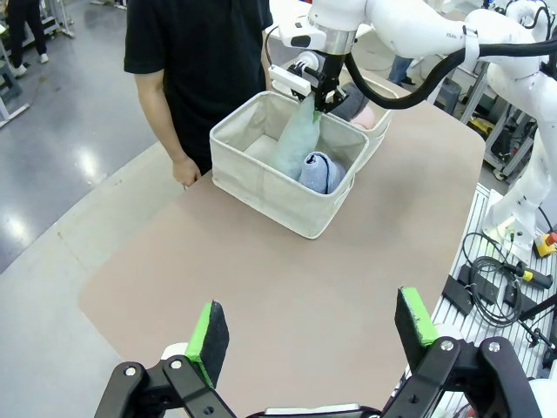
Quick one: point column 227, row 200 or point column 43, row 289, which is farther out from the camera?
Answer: point column 43, row 289
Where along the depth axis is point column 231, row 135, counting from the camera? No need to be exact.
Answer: approximately 67 centimeters
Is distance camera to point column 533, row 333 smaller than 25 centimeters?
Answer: no
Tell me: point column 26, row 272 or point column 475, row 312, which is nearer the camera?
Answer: point column 475, row 312
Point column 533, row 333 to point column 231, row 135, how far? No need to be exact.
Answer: approximately 96 centimeters
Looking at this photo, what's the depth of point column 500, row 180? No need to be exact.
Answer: approximately 220 centimeters
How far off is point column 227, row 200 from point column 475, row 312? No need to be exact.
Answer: approximately 73 centimeters
